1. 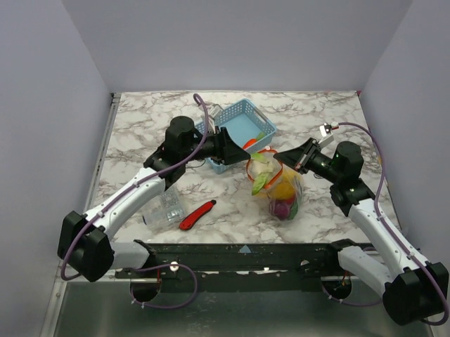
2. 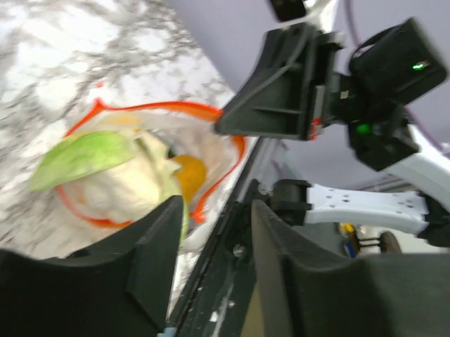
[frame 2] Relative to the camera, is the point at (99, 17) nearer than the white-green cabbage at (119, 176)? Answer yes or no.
No.

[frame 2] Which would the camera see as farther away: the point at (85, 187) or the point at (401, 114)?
The point at (401, 114).

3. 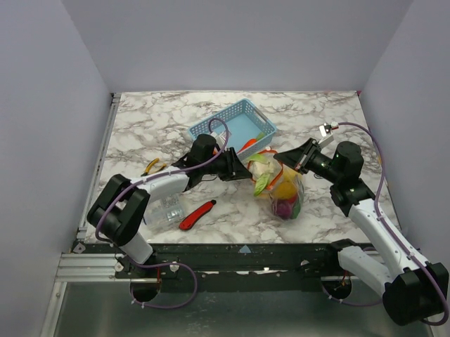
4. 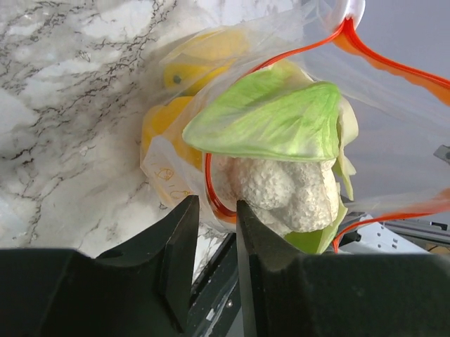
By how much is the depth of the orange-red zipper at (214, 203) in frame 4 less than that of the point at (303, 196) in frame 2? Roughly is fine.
33 cm.

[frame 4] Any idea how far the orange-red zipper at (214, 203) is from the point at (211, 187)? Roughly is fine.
1 cm.

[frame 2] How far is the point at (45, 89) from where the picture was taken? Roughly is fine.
37 cm.

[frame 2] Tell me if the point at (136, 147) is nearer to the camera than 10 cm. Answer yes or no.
No.

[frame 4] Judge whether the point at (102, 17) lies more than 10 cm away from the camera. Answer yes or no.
Yes.

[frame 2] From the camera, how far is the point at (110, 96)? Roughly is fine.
45 cm.

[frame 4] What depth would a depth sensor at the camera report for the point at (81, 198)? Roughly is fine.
21 cm.

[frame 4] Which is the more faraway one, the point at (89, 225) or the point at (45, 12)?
The point at (89, 225).

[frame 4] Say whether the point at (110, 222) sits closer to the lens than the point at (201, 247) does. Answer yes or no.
Yes.

